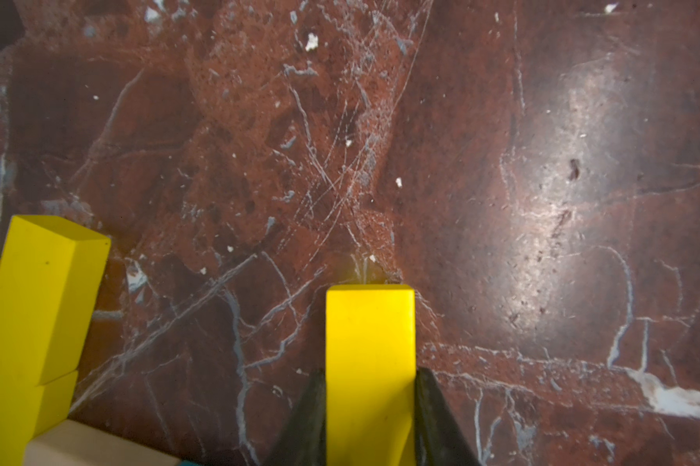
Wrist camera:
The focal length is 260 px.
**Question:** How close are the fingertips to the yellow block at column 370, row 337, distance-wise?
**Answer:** Close to 0.02 m.

